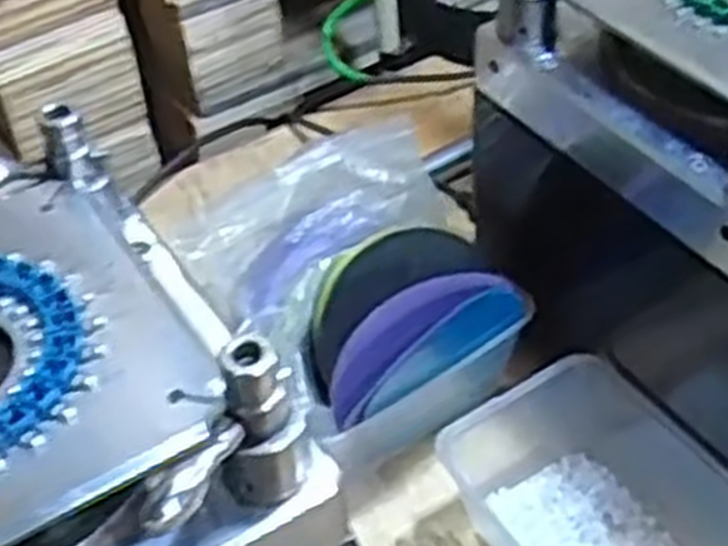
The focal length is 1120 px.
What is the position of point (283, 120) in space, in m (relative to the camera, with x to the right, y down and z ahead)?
(-0.071, -0.134, 0.985)

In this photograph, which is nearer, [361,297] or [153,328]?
[153,328]

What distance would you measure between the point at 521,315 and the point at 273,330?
0.151m

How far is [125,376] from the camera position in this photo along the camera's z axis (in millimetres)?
416

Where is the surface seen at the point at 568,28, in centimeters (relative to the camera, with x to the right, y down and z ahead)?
(11.4, -13.6, 62.6)

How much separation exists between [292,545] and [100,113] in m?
0.656

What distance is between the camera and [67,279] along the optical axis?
0.450 meters

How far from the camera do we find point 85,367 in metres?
0.415

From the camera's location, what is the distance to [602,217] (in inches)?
26.87

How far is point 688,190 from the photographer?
21.02 inches

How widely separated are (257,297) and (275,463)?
0.285 meters

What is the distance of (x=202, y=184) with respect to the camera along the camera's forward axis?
0.923m

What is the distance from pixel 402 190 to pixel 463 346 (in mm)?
117

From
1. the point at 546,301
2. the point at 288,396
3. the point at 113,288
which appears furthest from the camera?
the point at 546,301

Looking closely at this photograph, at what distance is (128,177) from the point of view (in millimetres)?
1062

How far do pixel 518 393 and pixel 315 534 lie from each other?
0.256 metres

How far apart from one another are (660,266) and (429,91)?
1.180 feet

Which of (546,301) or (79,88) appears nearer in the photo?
(546,301)

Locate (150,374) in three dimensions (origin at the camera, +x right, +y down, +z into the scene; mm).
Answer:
(-79, 38, 418)

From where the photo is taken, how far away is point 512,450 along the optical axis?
0.703m

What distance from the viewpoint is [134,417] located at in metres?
0.406

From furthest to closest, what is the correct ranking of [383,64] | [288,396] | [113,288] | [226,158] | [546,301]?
1. [383,64]
2. [226,158]
3. [546,301]
4. [113,288]
5. [288,396]

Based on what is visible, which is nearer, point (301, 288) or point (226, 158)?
point (301, 288)
